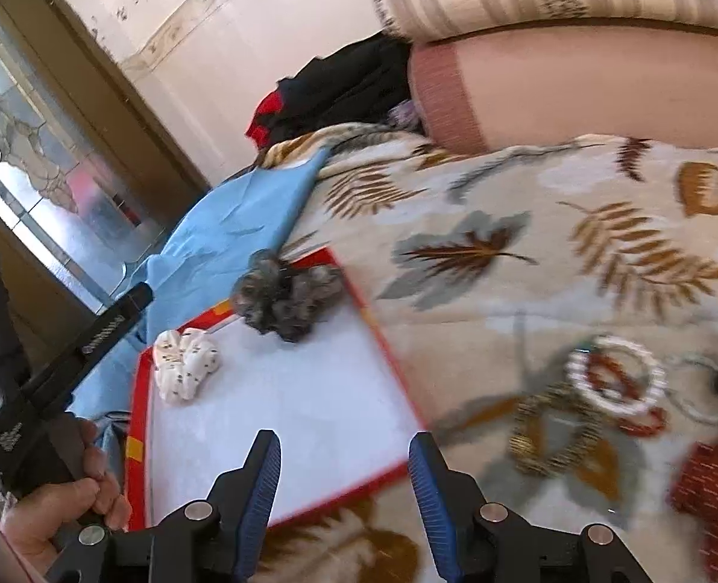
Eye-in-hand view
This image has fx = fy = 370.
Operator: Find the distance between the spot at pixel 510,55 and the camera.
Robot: 42.5cm
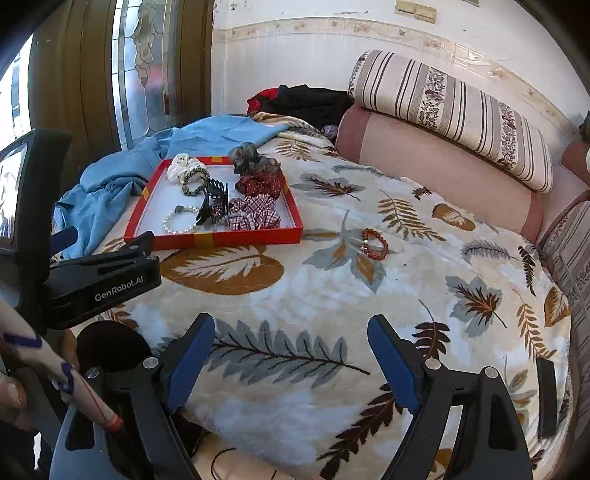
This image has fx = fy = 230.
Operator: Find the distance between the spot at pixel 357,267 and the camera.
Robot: 31.3cm
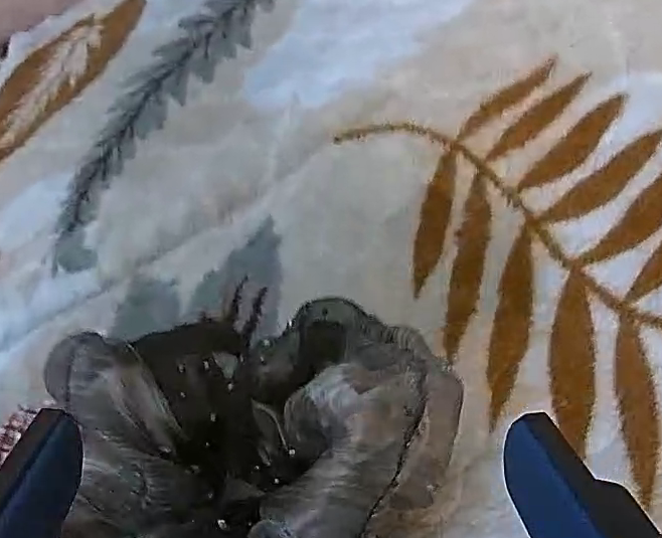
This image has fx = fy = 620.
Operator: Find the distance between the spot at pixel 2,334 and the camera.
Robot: 25.5cm
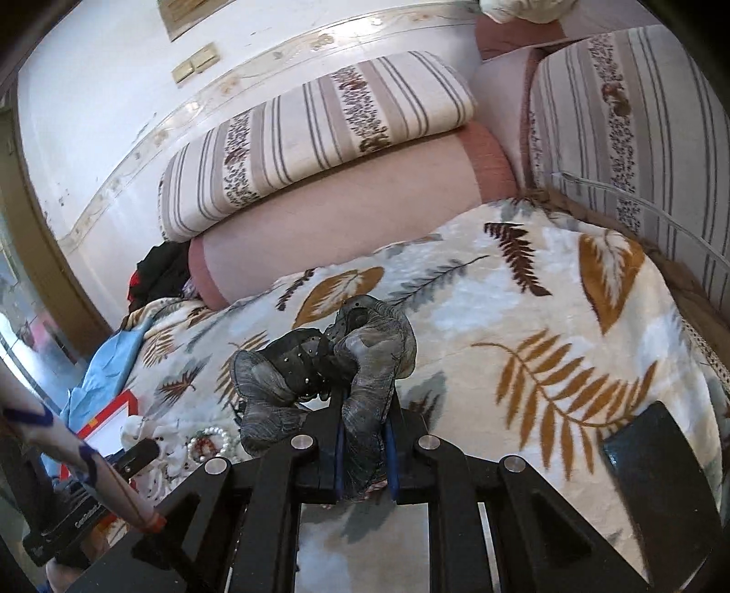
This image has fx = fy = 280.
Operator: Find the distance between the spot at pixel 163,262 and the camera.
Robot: 71.8cm
